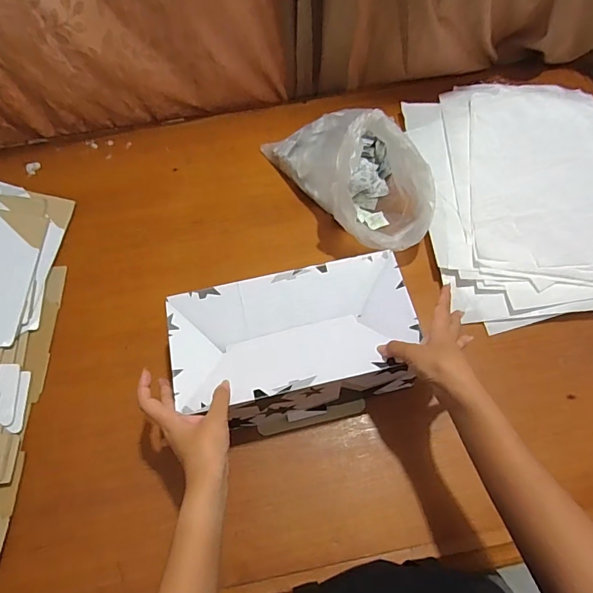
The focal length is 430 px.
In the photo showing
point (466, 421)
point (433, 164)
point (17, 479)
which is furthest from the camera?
point (433, 164)

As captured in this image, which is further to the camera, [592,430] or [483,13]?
[483,13]

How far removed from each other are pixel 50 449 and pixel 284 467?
293 mm

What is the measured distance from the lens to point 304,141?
2.249 feet

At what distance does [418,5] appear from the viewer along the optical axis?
675mm

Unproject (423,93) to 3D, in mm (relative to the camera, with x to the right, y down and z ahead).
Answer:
(225, -361, 801)

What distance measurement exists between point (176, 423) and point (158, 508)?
6.24 inches

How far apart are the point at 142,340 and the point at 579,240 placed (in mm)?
634

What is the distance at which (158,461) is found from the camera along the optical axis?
1.694 feet

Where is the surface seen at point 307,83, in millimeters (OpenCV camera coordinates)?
(19, -377, 798)

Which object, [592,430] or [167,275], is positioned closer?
[592,430]

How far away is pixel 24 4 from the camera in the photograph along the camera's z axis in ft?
1.821

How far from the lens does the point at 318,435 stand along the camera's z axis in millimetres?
525

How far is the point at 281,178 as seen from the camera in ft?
2.322

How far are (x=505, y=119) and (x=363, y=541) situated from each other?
67.0 centimetres

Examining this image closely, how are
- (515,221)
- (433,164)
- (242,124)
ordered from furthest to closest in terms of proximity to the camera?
(242,124)
(433,164)
(515,221)

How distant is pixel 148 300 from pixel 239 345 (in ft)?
0.673

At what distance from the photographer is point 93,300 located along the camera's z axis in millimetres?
620

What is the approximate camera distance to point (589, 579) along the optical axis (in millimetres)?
287

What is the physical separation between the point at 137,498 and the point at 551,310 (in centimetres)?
58.2

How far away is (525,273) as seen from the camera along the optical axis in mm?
586

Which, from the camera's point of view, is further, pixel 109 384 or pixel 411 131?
pixel 411 131

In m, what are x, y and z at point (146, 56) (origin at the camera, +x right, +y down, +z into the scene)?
(-0.227, -0.359, 0.672)
